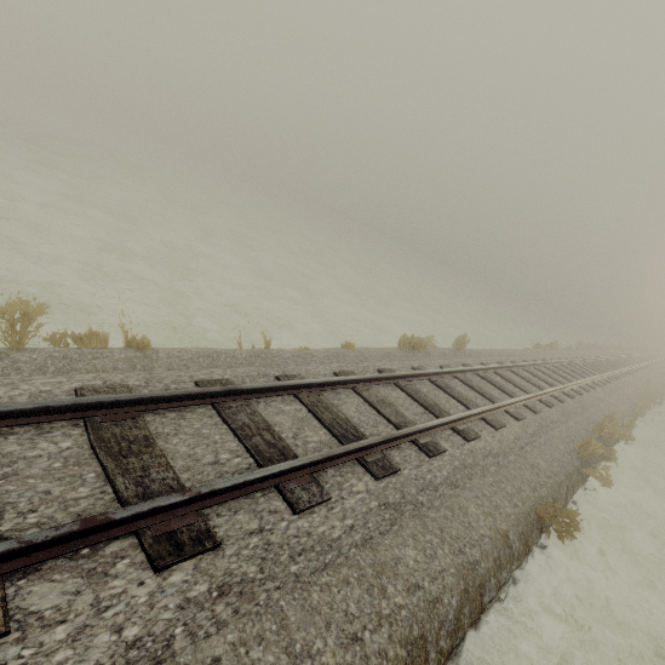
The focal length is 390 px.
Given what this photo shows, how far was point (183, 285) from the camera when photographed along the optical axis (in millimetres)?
12504

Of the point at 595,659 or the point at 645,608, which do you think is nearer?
the point at 595,659

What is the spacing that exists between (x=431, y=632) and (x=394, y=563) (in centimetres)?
71

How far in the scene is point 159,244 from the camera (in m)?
15.3

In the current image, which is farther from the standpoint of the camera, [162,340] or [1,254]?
[1,254]

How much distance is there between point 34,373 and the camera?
190 inches

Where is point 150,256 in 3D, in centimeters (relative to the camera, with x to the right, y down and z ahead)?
(-611, -255, 1365)

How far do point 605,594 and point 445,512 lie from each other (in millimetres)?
4265

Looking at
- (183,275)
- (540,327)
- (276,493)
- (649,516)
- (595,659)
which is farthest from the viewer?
(540,327)

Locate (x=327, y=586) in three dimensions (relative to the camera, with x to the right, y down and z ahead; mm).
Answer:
(-40, 2411, 3553)

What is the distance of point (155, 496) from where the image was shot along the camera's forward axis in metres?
3.58

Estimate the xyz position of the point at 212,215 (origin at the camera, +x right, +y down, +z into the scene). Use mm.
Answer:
(-7252, -7118, 24571)

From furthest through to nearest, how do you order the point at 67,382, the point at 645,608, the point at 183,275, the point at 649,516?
the point at 183,275, the point at 649,516, the point at 645,608, the point at 67,382

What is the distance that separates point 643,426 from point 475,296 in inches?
1008

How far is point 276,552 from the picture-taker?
11.7ft

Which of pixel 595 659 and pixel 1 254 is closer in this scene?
pixel 595 659

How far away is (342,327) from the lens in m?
14.9

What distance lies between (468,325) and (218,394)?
77.1ft

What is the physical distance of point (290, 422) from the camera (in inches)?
218

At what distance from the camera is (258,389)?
5.67 m

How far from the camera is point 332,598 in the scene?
11.3 feet

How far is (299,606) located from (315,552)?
1.74 feet
